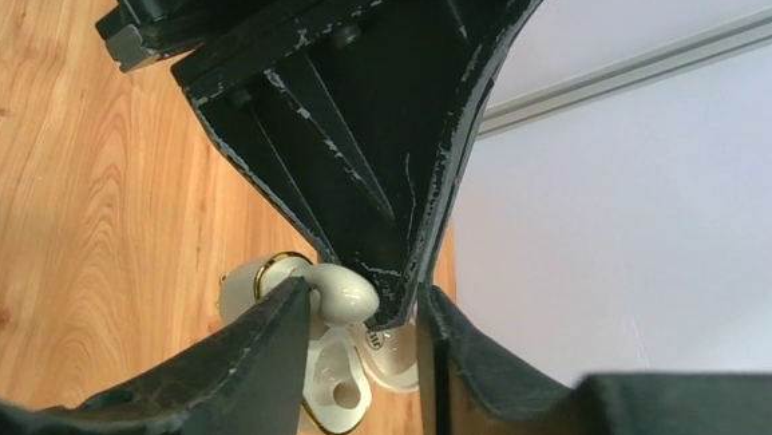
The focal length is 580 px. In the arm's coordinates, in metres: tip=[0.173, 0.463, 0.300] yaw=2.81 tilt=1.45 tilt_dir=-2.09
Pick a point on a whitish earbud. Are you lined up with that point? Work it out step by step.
Whitish earbud: at (347, 296)
Where the gripper would land if lowered vertically: (359, 295)
Gap right in the image ≈ -0.009 m
Gap up in the image ≈ -0.003 m
Image right, in the arm's axes = (cos(yaw), sin(yaw)) = (cos(2.81), sin(2.81)) = (-0.946, 0.326)
Image up, in the arm's axes = (-sin(yaw), cos(yaw)) = (-0.326, -0.946)
Move = gap right * image right + gap up * image up = -0.009 * (-0.946, 0.326) + (-0.003) * (-0.326, -0.946) = (0.009, 0.000) m
New position = tip + move = (0.173, 0.463) + (0.009, 0.000) = (0.182, 0.463) m
Length of the move = sqrt(0.009^2 + 0.000^2) = 0.009 m
Lined up (within 0.02 m)? 0.009 < 0.02, so yes
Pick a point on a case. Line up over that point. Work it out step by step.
Case: at (336, 396)
Where the gripper would land if lowered vertically: (359, 295)
Gap right in the image ≈ 0.017 m (measured in the arm's xy plane; from this camera angle, the point appears left of the landing spot)
Gap up in the image ≈ -0.021 m
Image right, in the arm's axes = (cos(yaw), sin(yaw)) = (cos(2.81), sin(2.81)) = (-0.946, 0.326)
Image up, in the arm's axes = (-sin(yaw), cos(yaw)) = (-0.326, -0.946)
Move = gap right * image right + gap up * image up = 0.017 * (-0.946, 0.326) + (-0.021) * (-0.326, -0.946) = (-0.009, 0.025) m
New position = tip + move = (0.173, 0.463) + (-0.009, 0.025) = (0.164, 0.488) m
Length of the move = sqrt((-0.009)^2 + 0.025^2) = 0.027 m
Lined up to begin with (within 0.02 m)? 0.027 >= 0.02, so no
